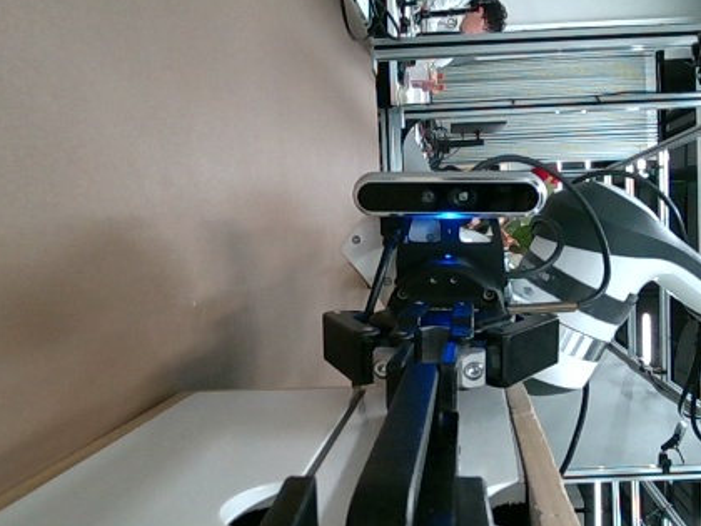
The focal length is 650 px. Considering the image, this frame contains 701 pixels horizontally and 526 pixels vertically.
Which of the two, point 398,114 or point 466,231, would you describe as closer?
point 466,231

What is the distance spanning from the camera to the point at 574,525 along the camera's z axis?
0.187 meters

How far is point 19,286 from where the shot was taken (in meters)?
0.284

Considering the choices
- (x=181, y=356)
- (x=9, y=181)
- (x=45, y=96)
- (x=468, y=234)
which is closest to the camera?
(x=9, y=181)

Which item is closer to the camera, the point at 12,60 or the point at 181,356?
the point at 12,60

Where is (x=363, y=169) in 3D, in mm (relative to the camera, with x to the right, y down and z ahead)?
(27, -176, 1227)

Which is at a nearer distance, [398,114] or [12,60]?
[12,60]

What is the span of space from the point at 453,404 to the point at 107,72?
251 mm

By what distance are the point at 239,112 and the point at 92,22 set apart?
0.218 meters

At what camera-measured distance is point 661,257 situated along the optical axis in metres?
0.555

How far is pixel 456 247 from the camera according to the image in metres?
0.373

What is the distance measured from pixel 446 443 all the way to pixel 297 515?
0.079 meters

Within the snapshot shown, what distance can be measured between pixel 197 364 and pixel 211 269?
2.82 inches

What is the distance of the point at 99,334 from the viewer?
0.342 meters

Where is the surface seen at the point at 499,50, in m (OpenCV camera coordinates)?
(0.316, -0.447, 1.339)

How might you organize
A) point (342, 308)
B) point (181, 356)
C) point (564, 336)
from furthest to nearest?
1. point (342, 308)
2. point (564, 336)
3. point (181, 356)

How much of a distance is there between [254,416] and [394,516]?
239 millimetres

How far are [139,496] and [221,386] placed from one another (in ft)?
0.799

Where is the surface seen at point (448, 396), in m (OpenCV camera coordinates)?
(0.039, 0.053, 0.254)

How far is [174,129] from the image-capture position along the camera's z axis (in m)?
0.434

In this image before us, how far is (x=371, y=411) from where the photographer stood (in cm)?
35.4

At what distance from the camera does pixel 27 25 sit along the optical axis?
29.4cm

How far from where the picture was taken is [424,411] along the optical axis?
179 mm
